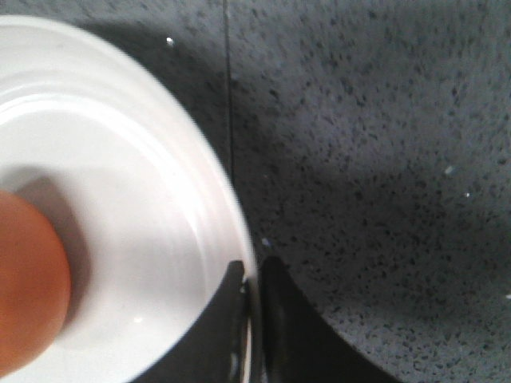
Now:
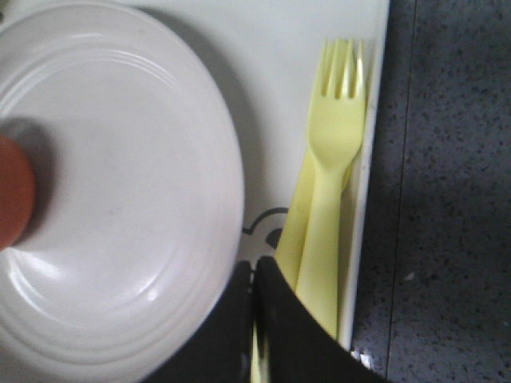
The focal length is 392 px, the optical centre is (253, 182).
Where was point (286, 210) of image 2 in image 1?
out of view
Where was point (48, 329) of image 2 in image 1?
out of view
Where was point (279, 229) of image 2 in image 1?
out of view
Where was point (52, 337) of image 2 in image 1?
out of view
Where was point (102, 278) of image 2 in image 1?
out of view
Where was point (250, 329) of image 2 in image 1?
on the gripper
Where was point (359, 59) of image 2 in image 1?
out of view
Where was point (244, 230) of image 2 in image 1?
out of view
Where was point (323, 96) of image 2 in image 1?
out of view
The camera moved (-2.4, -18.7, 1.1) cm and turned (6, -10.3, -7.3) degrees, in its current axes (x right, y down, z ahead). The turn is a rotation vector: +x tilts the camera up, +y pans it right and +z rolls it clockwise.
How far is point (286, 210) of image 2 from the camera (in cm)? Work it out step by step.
In image 1: out of view, so can't triangulate
Estimated depth ≈ 18.6 cm
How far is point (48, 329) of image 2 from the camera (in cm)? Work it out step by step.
In image 1: out of view, so can't triangulate
Estimated depth ≈ 21.7 cm
